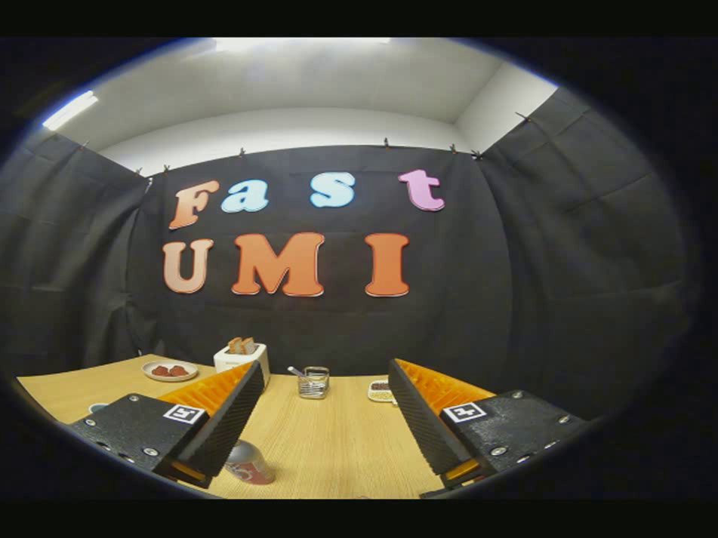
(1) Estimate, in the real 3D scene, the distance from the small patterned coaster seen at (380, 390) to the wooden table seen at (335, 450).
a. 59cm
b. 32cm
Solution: b
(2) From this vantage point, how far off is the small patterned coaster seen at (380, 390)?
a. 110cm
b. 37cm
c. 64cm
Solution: c
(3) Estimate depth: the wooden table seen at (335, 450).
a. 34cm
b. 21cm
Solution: a
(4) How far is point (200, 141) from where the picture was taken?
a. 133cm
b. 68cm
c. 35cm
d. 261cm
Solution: a
